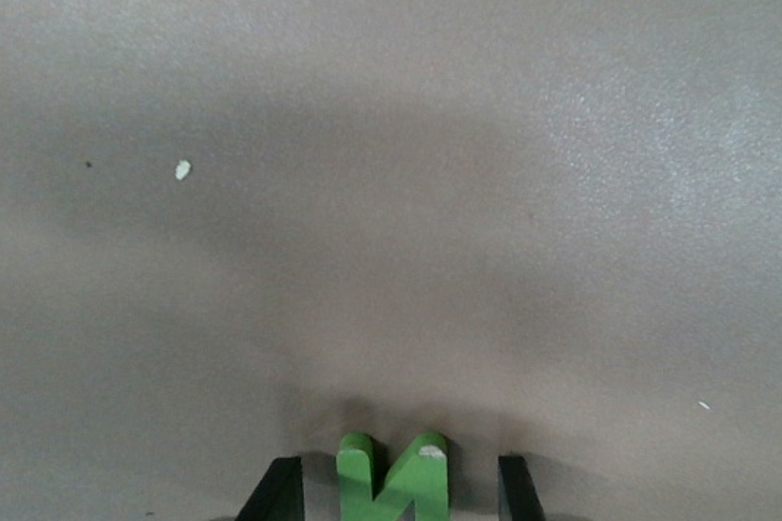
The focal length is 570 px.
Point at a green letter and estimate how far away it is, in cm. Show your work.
Location: (418, 479)
Edge pixels: (341, 492), (446, 492)
Span in pixels = 446 − 341 = 105 px
Actual span ≈ 2.8 cm
Depth = focal length × actual span / span in pixels = 570 × 2.8 / 105 = 15.2 cm
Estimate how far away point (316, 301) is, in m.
0.15
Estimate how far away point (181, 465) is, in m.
0.16
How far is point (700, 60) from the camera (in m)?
0.13
